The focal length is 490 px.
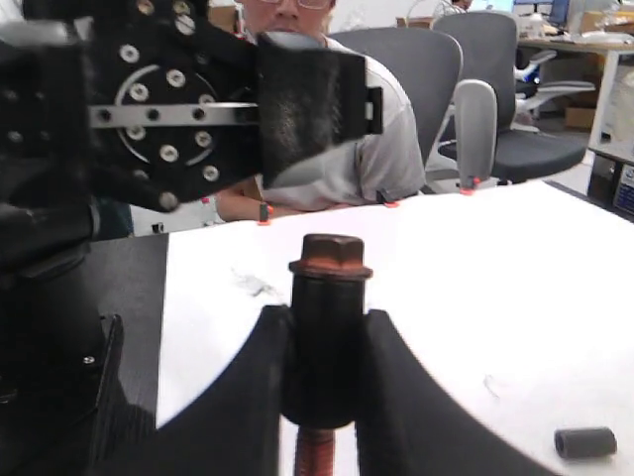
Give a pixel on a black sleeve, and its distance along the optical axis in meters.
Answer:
(324, 338), 0.114 meters

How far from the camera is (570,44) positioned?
3187mm

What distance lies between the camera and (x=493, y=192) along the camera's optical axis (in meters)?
0.769

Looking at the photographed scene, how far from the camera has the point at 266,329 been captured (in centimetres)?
10.6

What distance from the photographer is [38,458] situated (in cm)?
33.1

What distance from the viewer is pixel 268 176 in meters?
0.178

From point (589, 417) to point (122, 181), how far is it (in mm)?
349

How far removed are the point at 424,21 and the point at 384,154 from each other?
5.584 feet

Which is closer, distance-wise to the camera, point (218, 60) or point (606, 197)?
point (218, 60)

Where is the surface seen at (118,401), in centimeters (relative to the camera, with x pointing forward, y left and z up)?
(38.8, 16.5, -14.6)

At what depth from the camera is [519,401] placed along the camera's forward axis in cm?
36.5

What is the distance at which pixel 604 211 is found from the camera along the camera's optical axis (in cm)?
67.8

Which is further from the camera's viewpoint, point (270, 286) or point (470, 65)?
point (470, 65)

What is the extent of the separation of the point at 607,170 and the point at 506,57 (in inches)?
63.44

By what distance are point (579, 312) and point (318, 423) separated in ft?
1.401

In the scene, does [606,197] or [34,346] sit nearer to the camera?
[34,346]

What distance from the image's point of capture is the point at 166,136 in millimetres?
179

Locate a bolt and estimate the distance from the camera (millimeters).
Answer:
[329,254], 120 millimeters

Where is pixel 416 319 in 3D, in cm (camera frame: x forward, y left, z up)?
(46.8, -8.8, -9.9)
